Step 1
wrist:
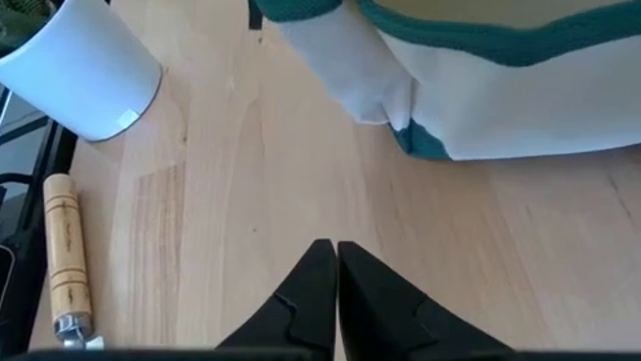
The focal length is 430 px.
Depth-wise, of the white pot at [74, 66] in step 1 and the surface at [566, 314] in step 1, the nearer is the surface at [566, 314] in step 1.
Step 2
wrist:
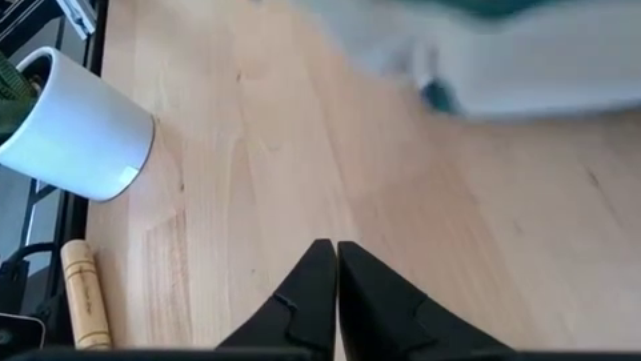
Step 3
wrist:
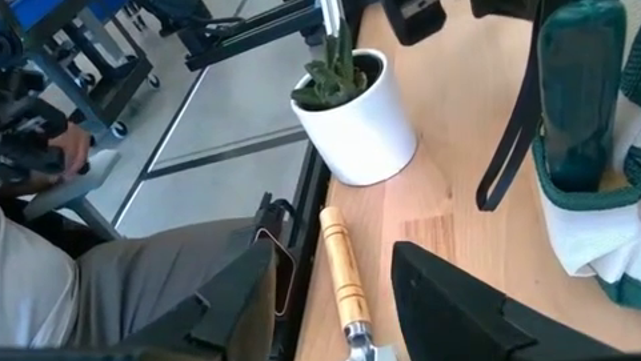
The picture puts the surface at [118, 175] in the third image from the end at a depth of 24.8 cm.
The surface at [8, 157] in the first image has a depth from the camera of 29.3 cm.
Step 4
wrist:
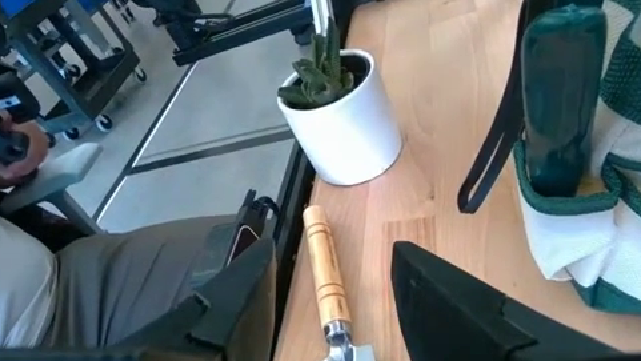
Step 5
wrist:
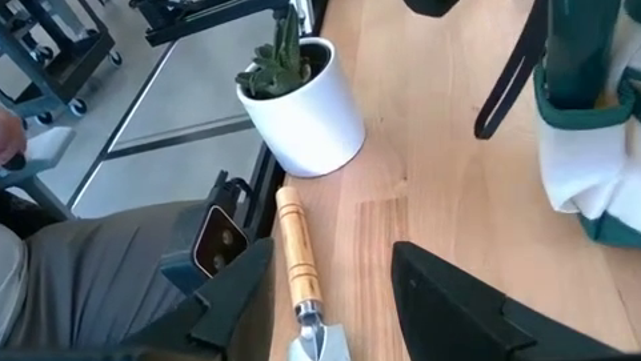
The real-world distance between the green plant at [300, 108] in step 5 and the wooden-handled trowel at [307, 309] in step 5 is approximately 12.7 cm.
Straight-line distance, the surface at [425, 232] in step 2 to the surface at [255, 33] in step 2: 17.7 cm.
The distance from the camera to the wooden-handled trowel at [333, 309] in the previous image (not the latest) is 24.2 cm.
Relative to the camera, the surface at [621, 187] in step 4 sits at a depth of 14.0 cm.
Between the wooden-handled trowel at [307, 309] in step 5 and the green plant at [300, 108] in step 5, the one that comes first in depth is the wooden-handled trowel.
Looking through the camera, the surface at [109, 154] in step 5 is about 224.9 cm away.
